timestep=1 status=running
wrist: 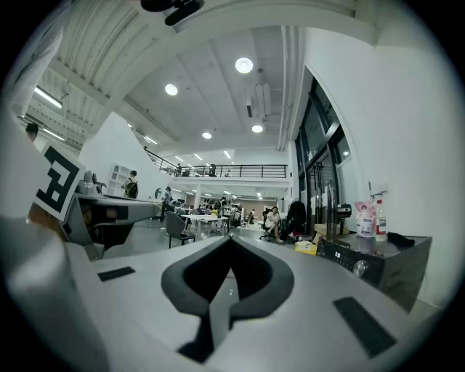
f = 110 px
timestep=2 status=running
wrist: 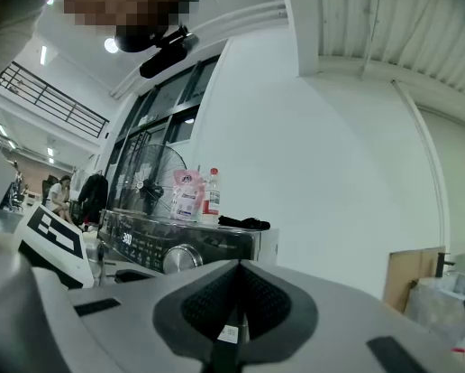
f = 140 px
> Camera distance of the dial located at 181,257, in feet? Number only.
0.6
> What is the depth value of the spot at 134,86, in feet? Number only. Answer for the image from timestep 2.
10.6
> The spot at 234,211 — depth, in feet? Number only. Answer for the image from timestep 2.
3.3
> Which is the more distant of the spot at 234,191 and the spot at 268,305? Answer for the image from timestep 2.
spot at 234,191
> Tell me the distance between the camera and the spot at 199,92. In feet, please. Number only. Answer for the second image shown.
7.8
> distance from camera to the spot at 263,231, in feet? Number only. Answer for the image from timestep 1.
14.5
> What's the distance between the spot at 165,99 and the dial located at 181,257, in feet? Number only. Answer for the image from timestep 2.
12.6
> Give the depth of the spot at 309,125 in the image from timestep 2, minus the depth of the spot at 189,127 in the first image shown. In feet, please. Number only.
-14.5
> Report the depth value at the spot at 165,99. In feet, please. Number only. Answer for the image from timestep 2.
9.4
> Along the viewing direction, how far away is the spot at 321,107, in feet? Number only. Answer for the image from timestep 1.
6.7
